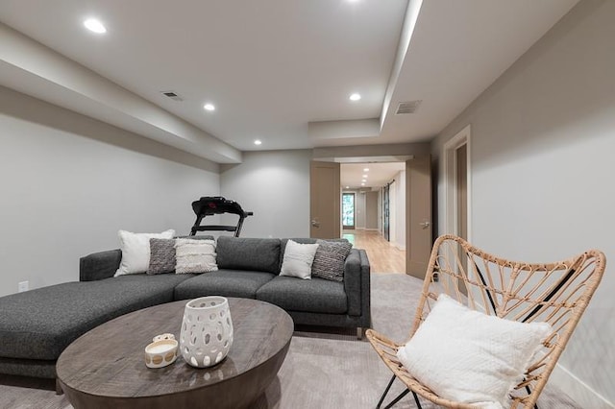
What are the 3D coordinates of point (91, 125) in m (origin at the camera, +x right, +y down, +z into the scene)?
(-2.71, -1.00, 3.44)

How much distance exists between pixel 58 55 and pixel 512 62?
4.04 m

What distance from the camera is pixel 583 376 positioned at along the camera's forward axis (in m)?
1.58

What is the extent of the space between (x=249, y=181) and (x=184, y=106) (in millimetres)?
2717

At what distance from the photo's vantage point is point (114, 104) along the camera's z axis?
10.3 ft

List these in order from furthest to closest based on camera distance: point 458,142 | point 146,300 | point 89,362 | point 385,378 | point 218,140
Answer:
point 218,140 → point 458,142 → point 146,300 → point 385,378 → point 89,362

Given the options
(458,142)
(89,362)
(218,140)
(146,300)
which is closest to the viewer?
(89,362)

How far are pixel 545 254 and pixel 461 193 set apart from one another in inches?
81.9

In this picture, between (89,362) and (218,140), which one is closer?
(89,362)

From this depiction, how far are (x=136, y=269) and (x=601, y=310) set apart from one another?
11.8ft

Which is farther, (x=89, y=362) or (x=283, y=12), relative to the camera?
(x=283, y=12)

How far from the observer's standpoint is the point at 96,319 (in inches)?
71.8

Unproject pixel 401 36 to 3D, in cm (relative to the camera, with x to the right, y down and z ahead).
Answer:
(76, -138, 223)

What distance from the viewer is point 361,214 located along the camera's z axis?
15.3m

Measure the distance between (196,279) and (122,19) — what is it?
2.24 metres

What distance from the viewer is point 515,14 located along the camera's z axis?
171cm

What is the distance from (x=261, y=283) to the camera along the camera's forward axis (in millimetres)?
2631

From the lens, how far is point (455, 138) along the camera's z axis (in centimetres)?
359

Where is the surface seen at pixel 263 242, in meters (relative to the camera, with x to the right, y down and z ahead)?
(-0.49, 0.43, 3.09)

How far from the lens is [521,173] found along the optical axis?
85.3 inches

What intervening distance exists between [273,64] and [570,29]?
224 centimetres

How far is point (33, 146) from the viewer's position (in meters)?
2.82

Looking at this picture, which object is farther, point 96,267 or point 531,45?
point 96,267
